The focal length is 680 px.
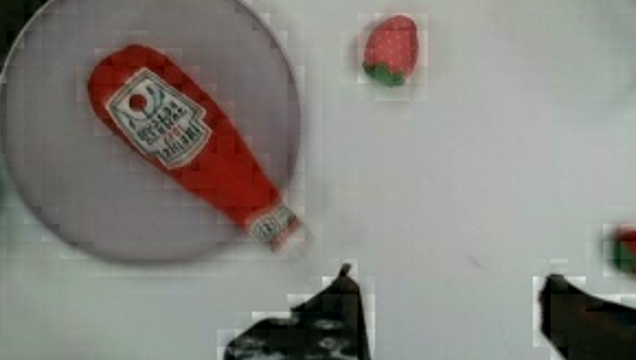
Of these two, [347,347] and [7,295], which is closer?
[347,347]

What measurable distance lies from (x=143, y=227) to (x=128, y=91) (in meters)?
0.11

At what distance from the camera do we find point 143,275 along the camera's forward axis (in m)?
0.56

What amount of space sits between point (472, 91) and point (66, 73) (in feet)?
1.10

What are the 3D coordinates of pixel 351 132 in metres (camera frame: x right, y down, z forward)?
(0.029, -0.040, 0.570)

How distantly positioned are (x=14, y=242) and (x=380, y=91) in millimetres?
328

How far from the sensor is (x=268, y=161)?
1.835ft

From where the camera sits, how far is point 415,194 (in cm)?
57.1

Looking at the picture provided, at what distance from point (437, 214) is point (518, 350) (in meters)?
0.13

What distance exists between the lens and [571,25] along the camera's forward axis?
1.893 ft

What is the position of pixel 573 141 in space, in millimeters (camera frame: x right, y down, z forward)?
(217, -33, 575)

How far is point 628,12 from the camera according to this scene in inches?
22.69

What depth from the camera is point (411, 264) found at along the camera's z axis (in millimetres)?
570

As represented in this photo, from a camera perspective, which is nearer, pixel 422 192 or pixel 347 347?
pixel 347 347

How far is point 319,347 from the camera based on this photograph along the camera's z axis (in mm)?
119

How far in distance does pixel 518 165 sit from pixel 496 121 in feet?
0.14

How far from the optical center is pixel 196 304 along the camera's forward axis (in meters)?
0.57

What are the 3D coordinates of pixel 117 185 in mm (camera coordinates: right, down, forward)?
(-165, 5, 557)

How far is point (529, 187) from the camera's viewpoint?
575mm

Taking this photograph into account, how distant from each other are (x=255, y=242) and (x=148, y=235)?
0.09 meters

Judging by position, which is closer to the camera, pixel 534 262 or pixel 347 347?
pixel 347 347
